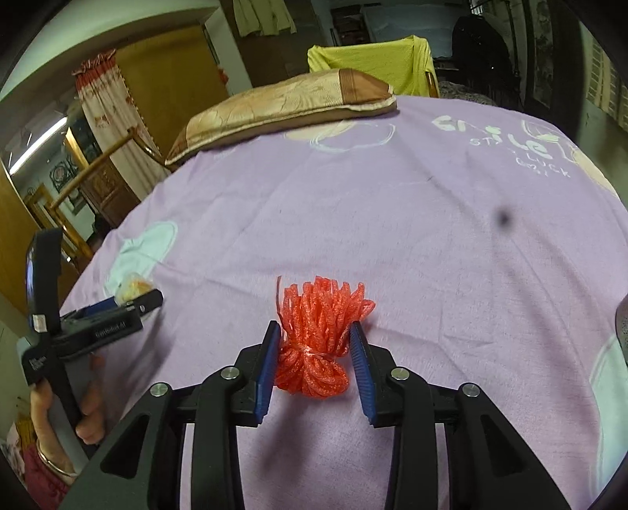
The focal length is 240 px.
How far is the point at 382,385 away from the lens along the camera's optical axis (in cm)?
7.4

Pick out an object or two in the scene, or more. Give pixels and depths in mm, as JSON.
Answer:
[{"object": "purple bedspread", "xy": [412, 243], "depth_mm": 182}, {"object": "pillow", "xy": [283, 104], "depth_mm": 434}]

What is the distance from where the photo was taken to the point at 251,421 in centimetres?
6.3

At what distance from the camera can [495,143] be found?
0.861ft

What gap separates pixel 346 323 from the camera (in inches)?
4.85

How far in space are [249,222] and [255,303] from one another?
0.368ft

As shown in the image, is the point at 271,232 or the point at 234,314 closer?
the point at 234,314

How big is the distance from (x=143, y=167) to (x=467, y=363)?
6.803 ft

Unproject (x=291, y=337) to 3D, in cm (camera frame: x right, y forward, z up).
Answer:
(-1.2, 12.1, -3.6)

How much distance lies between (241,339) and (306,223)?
0.406 feet

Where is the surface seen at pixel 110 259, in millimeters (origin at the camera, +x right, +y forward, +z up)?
(-364, 314, 14)

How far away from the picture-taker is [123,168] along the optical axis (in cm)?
123.0

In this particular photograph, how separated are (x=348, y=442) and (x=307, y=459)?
25mm

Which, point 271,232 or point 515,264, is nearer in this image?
point 515,264

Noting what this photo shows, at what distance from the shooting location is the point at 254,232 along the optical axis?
24.4cm

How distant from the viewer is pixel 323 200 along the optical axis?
251 mm

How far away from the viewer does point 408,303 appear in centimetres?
15.1

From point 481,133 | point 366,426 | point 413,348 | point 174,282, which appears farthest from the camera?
point 481,133
